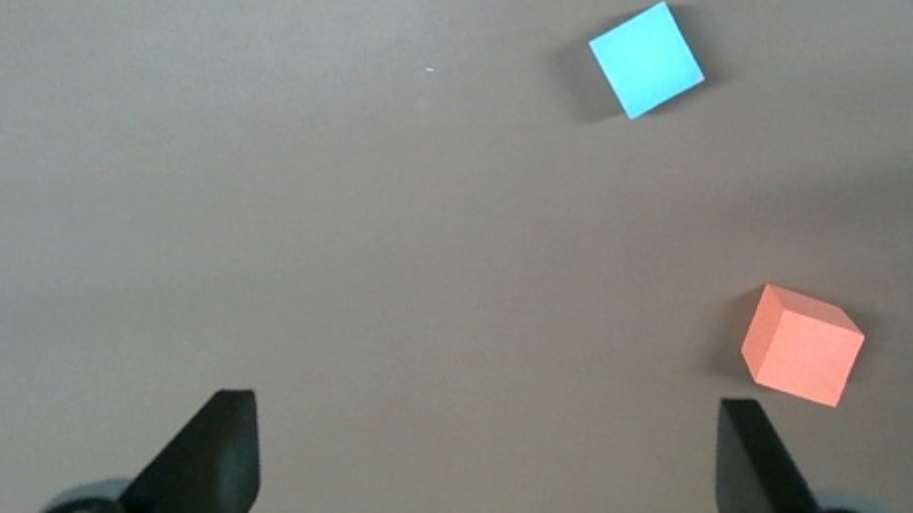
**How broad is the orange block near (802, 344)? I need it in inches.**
3.1 in.

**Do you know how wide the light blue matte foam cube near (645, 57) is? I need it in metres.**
0.059 m.

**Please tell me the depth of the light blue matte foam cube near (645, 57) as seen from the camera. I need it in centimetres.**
54.0 cm.

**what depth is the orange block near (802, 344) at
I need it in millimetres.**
562 mm.

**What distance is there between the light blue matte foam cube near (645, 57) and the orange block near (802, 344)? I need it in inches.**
9.3 in.

